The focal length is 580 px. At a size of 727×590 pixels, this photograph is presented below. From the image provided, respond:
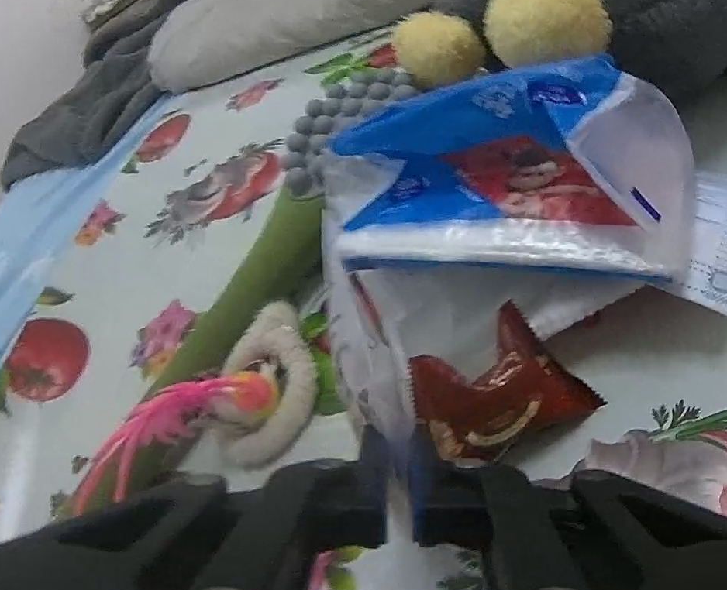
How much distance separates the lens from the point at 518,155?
0.682 ft

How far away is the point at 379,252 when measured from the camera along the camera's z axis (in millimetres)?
223

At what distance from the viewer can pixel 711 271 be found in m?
0.174

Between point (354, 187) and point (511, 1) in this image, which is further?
point (354, 187)

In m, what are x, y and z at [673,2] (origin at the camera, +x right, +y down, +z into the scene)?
(0.123, -0.119, 0.185)

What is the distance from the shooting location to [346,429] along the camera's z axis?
0.243 metres

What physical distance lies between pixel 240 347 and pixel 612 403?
6.78 inches

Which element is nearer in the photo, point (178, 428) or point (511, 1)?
point (511, 1)

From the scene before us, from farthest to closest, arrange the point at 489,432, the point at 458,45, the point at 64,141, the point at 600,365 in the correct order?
the point at 64,141 → the point at 458,45 → the point at 600,365 → the point at 489,432

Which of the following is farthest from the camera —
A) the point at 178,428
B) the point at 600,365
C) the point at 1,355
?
the point at 1,355

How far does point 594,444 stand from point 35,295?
0.483 meters

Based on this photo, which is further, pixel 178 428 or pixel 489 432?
pixel 178 428

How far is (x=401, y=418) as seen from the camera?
5.74 inches

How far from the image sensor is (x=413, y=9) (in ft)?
1.536

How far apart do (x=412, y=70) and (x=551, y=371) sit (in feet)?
0.626

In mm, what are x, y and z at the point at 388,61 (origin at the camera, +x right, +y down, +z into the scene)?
(19, -183, 425)

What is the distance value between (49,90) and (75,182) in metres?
1.105

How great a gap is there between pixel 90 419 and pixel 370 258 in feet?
0.729

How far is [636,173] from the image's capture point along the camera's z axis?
168 millimetres

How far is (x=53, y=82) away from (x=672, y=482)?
5.872 feet

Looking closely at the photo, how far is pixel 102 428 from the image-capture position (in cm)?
31.9

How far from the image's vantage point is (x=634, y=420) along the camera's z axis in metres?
0.186

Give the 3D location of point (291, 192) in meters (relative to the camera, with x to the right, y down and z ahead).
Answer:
(-0.039, -0.056, 0.307)
